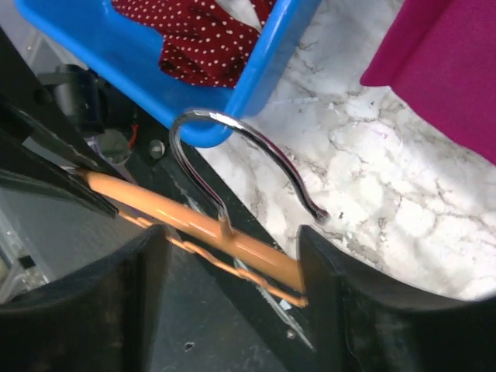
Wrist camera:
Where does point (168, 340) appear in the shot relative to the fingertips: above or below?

Below.

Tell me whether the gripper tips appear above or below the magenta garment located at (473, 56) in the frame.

Below.

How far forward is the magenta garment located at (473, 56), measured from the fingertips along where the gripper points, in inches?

Roughly 1.2 inches.

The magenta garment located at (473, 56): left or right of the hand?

Right.

